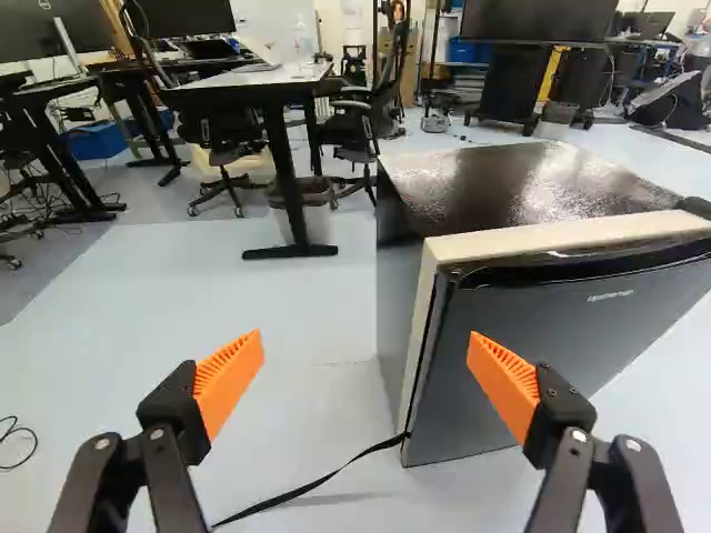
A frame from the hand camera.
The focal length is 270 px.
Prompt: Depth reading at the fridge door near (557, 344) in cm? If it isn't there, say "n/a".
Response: ~42.3 cm

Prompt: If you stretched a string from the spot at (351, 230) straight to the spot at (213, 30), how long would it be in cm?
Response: ~155.9 cm

